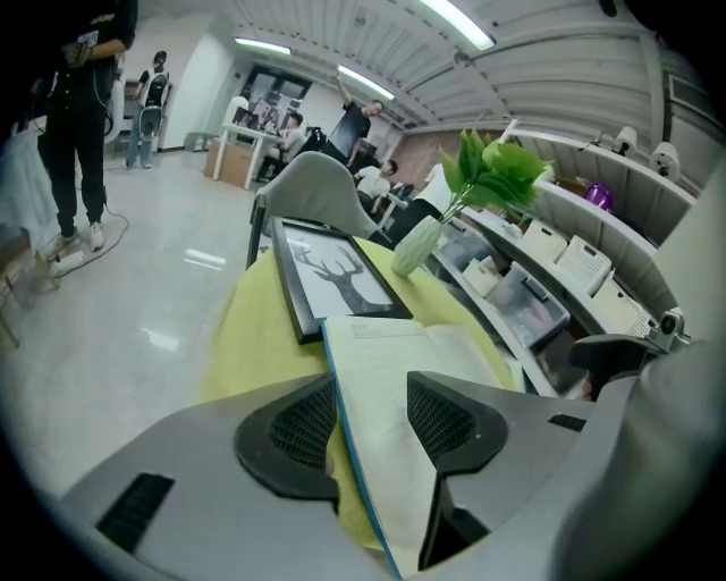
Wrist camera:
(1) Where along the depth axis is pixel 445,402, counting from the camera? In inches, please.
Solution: 2.5 inches
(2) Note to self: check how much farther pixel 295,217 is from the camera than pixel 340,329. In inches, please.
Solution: 20.4 inches
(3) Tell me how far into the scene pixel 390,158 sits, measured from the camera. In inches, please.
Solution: 172.5 inches
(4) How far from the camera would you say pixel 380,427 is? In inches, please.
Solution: 3.8 inches
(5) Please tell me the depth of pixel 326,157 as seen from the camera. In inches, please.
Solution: 23.3 inches
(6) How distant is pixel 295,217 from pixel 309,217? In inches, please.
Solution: 2.4 inches
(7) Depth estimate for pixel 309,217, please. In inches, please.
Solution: 27.2 inches
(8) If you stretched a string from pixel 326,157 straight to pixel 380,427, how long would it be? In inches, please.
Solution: 32.4 inches
